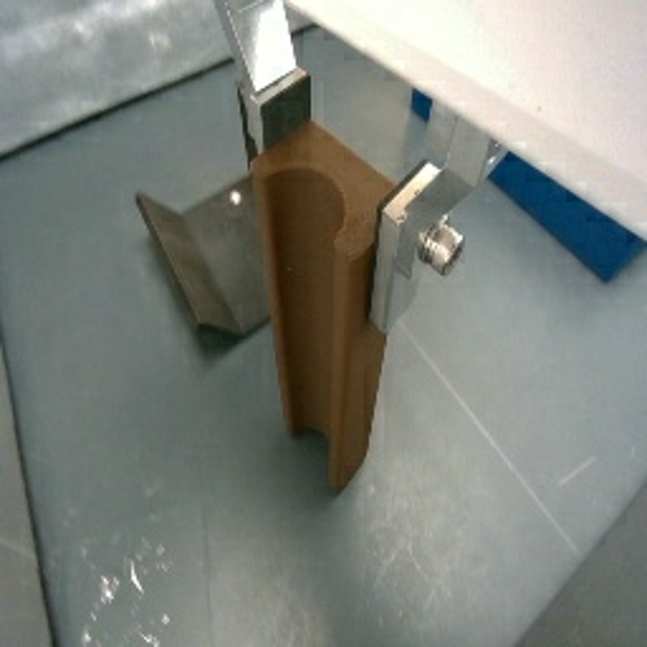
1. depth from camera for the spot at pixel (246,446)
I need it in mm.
Maybe 251 millimetres.
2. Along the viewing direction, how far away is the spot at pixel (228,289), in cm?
It's roughly 30.2 centimetres from the lens.
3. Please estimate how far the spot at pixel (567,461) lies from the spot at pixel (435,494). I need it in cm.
Estimated: 8.4 centimetres.
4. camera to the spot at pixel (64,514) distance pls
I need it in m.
It's roughly 0.235 metres from the lens.
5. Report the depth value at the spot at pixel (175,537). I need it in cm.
Maybe 22.7 centimetres.
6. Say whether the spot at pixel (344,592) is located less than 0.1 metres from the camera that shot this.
No
